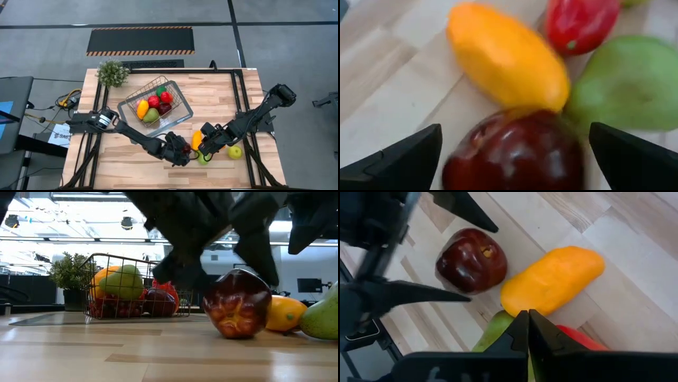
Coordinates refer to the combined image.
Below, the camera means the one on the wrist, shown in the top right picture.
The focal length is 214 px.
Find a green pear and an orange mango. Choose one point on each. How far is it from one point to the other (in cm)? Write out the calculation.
Green pear: at (636, 81), depth ≈ 13.0 cm
Orange mango: at (504, 54), depth ≈ 13.6 cm
Offset in the image plane ≈ 8.3 cm
Depth offset = 13.6 - 13.0 = 0.6 cm
Total distance = sqrt(offset in the image plane^2 + depth offset^2) = sqrt(8.3^2 + 0.6^2) = 8.3 cm
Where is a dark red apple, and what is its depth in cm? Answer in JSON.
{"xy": [514, 167], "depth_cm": 8.6}
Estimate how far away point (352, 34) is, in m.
0.177
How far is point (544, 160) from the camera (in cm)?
8.9
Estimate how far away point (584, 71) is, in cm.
15.6
